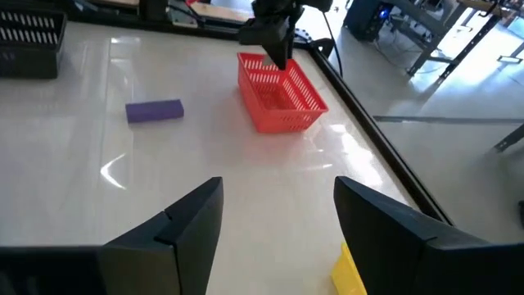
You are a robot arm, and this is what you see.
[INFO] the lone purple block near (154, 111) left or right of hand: left
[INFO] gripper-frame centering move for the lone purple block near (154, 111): 16 cm to the left, 3 cm down
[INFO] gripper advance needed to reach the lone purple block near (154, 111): 26 cm
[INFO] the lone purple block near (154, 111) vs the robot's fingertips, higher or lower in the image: higher
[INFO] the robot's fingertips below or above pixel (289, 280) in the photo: above
